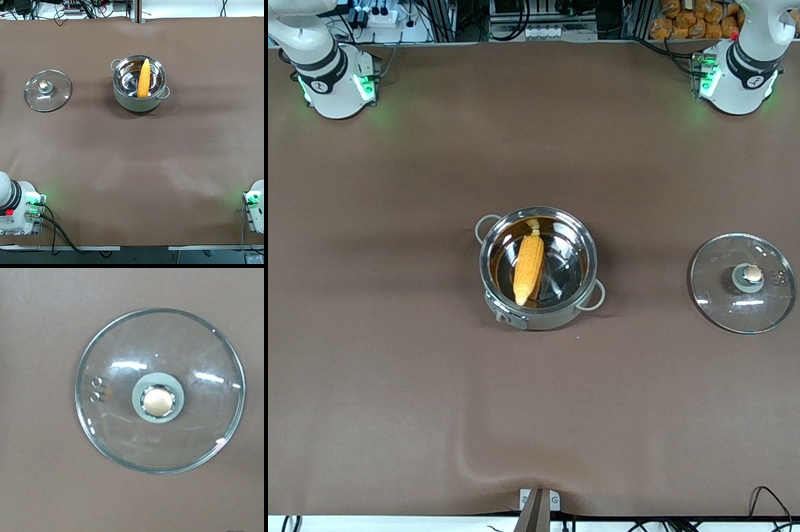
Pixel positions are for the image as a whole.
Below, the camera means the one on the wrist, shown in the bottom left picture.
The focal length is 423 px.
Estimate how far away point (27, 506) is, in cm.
64.6
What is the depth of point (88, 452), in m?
0.626
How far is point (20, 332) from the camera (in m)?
0.601
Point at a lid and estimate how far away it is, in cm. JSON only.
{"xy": [200, 424], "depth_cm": 61.0}
